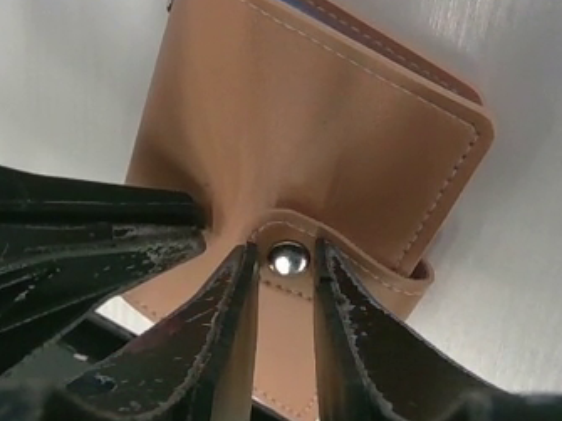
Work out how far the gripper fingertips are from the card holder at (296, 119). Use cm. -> Estimated at 3.2 centimetres.
